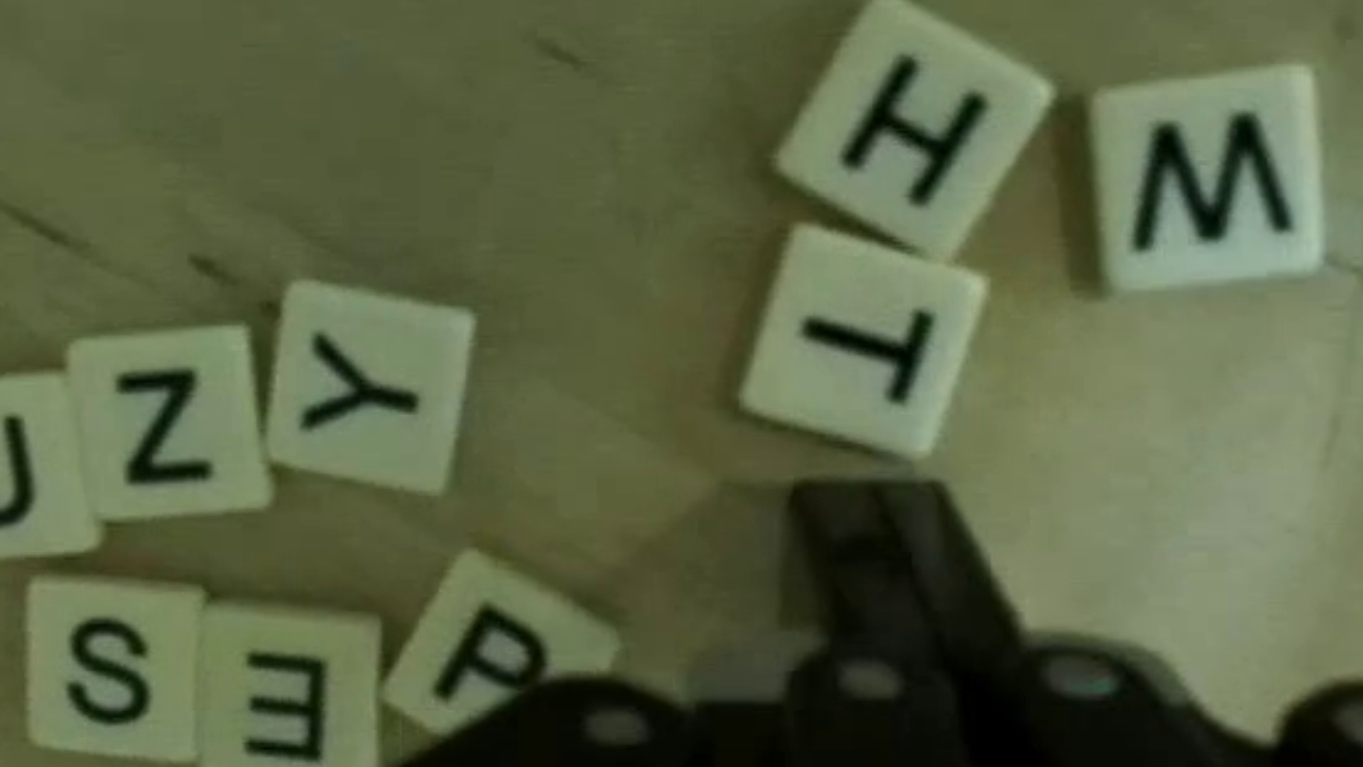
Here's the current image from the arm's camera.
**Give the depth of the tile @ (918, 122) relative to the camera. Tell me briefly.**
Relative to the camera, the tile @ (918, 122) sits at a depth of 16.4 cm.

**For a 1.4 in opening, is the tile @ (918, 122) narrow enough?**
yep

